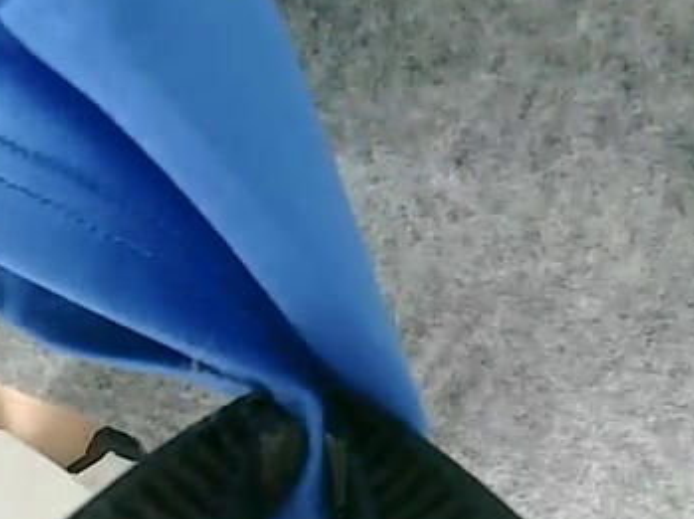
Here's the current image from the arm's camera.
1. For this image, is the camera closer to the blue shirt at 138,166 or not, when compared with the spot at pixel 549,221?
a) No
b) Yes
b)
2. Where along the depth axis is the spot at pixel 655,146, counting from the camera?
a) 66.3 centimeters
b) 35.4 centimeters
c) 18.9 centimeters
c)
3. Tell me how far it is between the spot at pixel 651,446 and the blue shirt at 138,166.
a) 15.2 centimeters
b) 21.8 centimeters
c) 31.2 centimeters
a)
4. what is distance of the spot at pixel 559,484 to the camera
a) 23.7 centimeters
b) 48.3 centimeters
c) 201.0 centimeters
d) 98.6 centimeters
a)
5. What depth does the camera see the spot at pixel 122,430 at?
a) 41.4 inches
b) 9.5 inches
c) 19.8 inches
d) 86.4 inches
b)
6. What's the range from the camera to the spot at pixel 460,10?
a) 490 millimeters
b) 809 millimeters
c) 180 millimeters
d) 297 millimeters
c)
